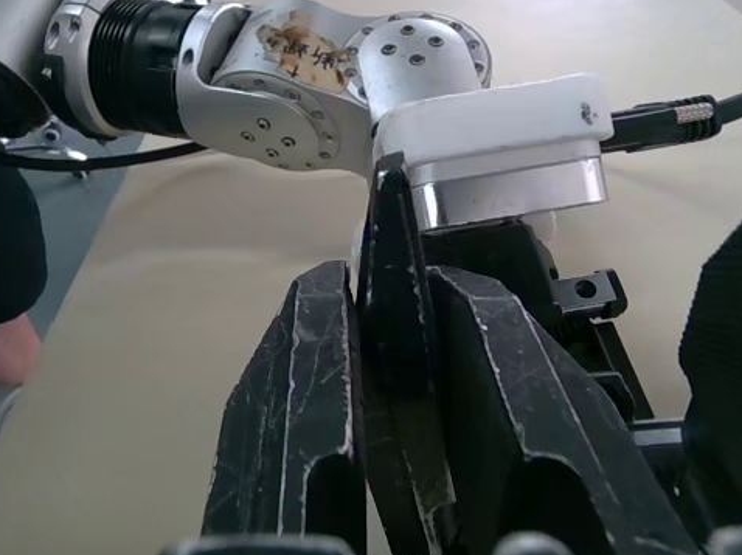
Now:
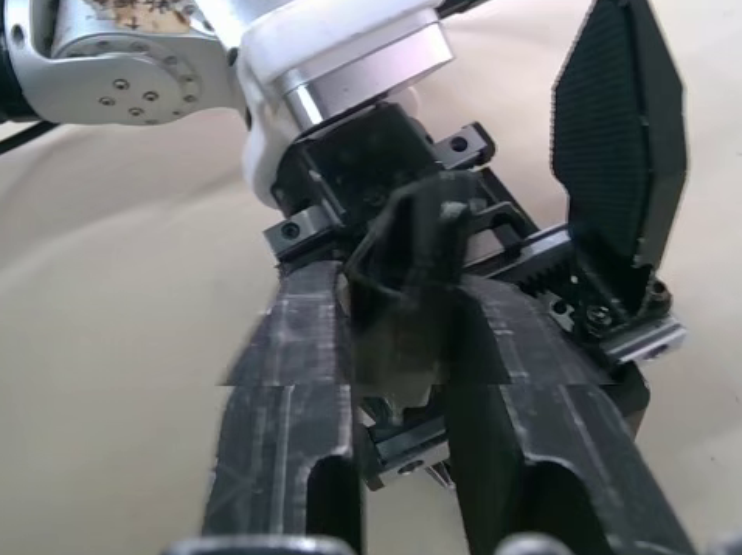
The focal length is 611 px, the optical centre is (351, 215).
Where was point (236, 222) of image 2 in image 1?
hidden
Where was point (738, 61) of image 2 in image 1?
out of view
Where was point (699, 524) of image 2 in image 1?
out of view
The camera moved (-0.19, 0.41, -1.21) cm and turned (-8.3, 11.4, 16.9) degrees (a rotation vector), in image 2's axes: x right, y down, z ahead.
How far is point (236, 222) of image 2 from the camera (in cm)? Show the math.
In image 1: hidden, so can't triangulate
Depth ≈ 25.6 cm
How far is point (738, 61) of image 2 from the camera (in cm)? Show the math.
In image 1: out of view, so can't triangulate
Depth ≈ 25.1 cm
